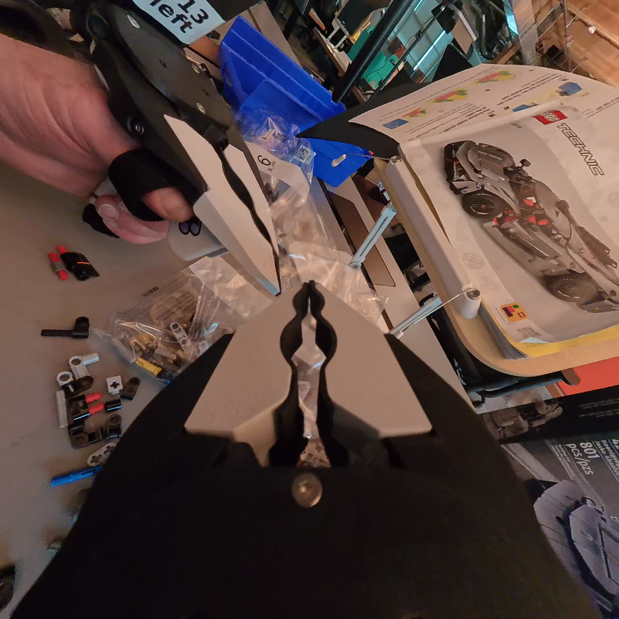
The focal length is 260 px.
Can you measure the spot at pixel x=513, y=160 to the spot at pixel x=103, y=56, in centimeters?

~35.8 centimeters

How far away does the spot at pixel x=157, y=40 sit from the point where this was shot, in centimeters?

~14.2 centimeters

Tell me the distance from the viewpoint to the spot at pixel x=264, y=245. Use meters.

~0.149 meters

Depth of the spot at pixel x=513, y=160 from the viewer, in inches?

~11.1 inches

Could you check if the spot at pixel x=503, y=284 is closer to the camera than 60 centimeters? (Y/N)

Y

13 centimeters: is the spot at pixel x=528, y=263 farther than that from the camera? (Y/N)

Y

